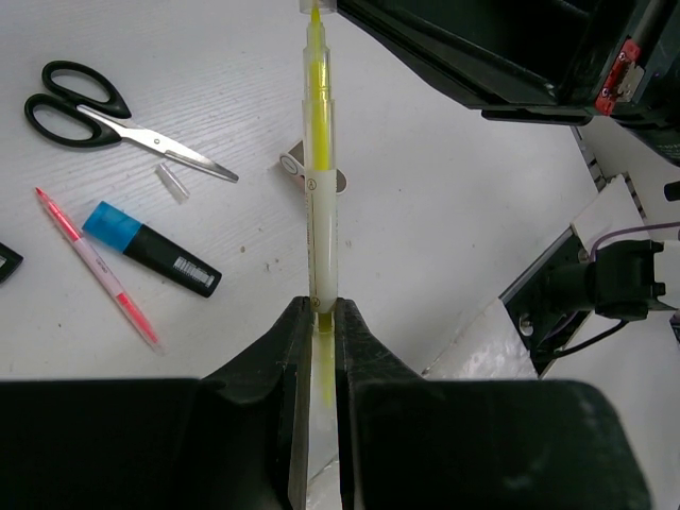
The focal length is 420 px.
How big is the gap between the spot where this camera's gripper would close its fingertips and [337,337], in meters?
0.045

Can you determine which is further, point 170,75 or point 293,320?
point 170,75

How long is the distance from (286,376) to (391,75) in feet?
1.535

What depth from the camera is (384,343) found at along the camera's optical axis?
0.426 m

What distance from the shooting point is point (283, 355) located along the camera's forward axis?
0.299 ft

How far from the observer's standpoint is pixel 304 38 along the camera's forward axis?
424mm

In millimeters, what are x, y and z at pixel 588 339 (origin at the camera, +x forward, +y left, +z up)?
(604, -359, -115)

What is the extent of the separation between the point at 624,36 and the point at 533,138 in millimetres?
544

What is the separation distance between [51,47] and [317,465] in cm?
40.1

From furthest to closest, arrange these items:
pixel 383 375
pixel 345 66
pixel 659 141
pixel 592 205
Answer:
pixel 592 205 → pixel 345 66 → pixel 659 141 → pixel 383 375

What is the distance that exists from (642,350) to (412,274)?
0.492 m

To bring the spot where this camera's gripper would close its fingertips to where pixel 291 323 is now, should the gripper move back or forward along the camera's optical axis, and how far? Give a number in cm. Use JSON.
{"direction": "back", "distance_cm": 3.6}

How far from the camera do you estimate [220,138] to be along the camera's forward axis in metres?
0.366

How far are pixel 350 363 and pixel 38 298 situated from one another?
0.292 m

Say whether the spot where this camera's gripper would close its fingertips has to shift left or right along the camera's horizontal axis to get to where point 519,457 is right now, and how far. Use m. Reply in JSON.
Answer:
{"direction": "right", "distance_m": 0.019}

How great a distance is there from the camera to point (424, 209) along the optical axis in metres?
0.477

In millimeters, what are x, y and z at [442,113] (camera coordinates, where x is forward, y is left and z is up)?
(513, -123, 183)

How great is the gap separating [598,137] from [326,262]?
749 mm

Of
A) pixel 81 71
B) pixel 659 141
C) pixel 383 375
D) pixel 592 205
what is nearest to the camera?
pixel 383 375

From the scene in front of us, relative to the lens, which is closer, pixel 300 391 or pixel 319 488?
pixel 300 391

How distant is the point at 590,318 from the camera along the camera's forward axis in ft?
2.016

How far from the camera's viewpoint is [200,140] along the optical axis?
35.7 cm

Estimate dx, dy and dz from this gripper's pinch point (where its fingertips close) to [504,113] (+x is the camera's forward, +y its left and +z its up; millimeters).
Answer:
(7, -67, 72)

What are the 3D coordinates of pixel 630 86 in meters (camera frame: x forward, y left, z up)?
(0.117, -0.082, 0.050)

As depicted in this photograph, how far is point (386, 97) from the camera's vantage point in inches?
18.47

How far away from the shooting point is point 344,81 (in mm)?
443

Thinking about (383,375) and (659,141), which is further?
(659,141)
